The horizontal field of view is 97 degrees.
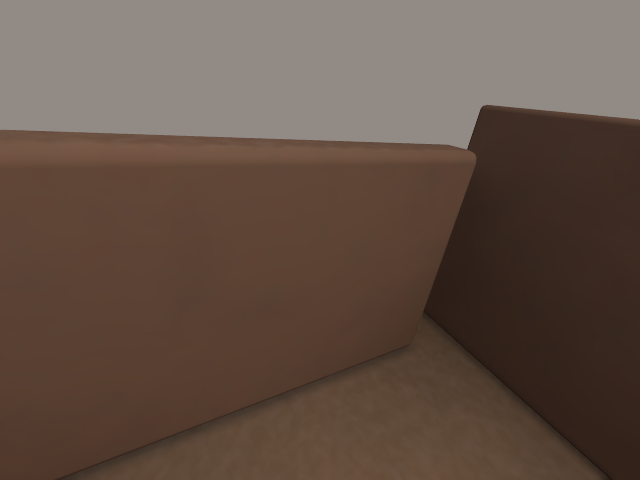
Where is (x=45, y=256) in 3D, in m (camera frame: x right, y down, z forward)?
(-0.526, 0.032, 0.542)

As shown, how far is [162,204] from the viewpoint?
592 mm

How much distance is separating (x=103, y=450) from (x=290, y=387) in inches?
23.11

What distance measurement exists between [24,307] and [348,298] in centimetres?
82.5

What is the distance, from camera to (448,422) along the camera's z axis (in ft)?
3.584

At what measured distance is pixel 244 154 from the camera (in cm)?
62.9

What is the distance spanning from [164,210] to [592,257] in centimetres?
128.1

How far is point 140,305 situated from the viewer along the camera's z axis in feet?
2.205

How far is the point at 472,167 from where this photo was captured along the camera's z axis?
983 mm

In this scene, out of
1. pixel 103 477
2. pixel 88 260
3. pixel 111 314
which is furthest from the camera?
pixel 103 477

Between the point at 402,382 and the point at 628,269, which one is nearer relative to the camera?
the point at 628,269

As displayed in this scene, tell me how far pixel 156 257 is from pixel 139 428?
593 millimetres

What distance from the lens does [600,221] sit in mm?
905

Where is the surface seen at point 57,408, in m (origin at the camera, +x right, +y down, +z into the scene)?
(-0.649, 0.416, 0.698)

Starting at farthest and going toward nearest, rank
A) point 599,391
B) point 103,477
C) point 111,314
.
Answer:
point 599,391
point 103,477
point 111,314

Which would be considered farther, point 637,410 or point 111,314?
point 637,410

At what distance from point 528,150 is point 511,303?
61.7cm

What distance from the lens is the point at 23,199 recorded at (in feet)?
1.604

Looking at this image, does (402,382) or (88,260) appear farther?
(402,382)

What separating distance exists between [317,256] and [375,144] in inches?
15.20

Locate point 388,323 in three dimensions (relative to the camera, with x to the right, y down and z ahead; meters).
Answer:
(0.292, 0.356, 1.205)

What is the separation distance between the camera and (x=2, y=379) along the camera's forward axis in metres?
0.609

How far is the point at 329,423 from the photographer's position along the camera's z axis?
1043mm
